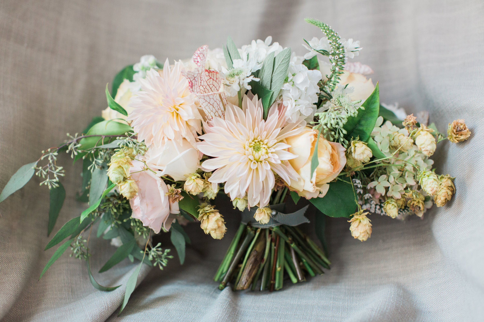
longer object the dried hops cone @ 211,221 vs the blush pink rose @ 151,199 ... The blush pink rose
the cream dahlia bloom @ 249,150 width across ... 0.111 m
grip width for the dried hops cone @ 211,221 ... 0.026 m
distance camera to the gray ribbon ... 0.473 m
the blush pink rose @ 151,199 observed depth ... 0.397 m
